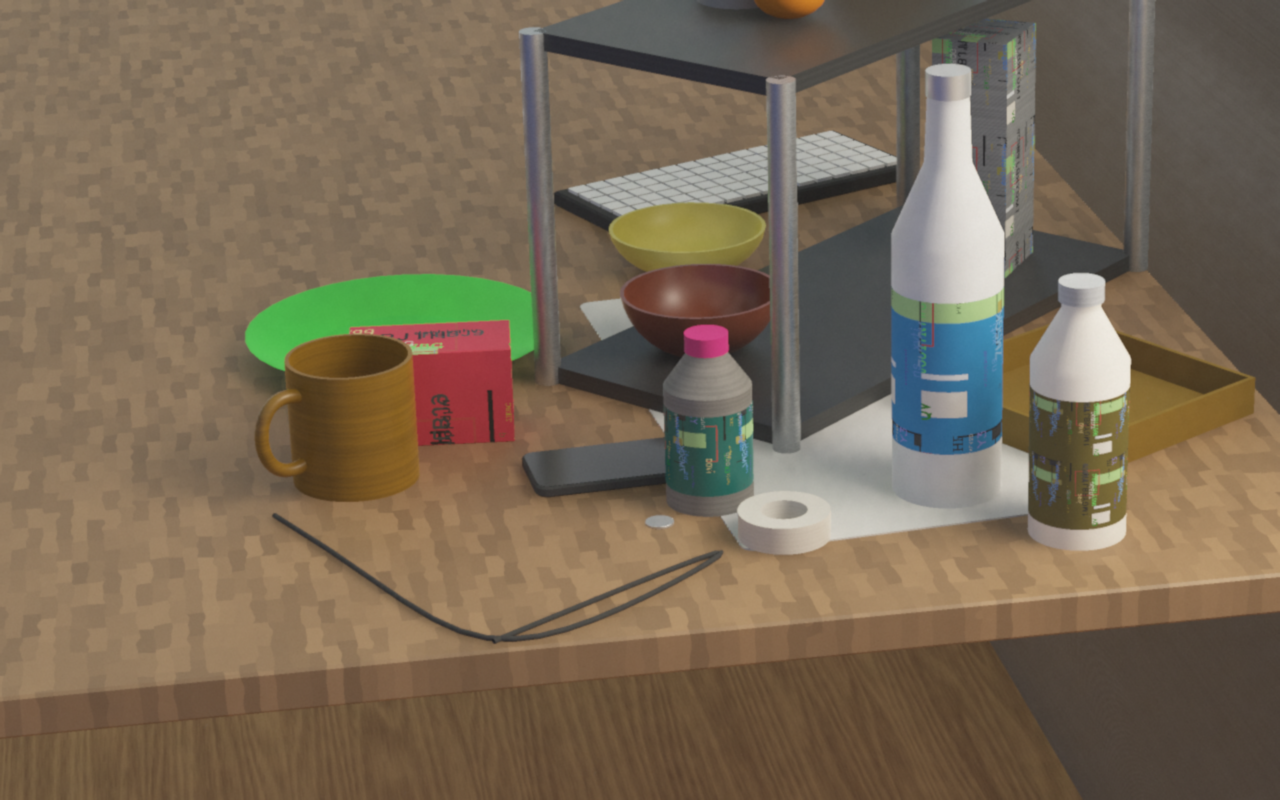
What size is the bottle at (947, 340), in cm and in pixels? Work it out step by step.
Physical size ≈ 30.7 cm
Endpoints: (947, 64), (947, 508)
Size in pixels = 508 - 64 = 444 px
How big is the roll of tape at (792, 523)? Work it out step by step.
Physical size ≈ 6.2 cm
Endpoints: (738, 523), (830, 523)
Size in pixels = 830 - 738 = 92 px
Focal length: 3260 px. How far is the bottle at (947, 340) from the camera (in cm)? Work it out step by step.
Depth = focal length * physical size / size in pixels = 3260 * 30.7 / 444 = 225.4 cm
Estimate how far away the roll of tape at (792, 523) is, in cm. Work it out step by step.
Depth = focal length * physical size / size in pixels = 3260 * 6.2 / 92 = 219.7 cm
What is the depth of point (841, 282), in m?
2.629
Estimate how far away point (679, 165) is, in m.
2.924
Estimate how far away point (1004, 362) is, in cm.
245.8
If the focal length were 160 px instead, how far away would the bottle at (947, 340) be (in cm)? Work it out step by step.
Depth = focal length * physical size / size in pixels = 160 * 30.7 / 444 = 11.1 cm
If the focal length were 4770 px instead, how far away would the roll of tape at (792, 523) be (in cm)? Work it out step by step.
Depth = focal length * physical size / size in pixels = 4770 * 6.2 / 92 = 321.5 cm
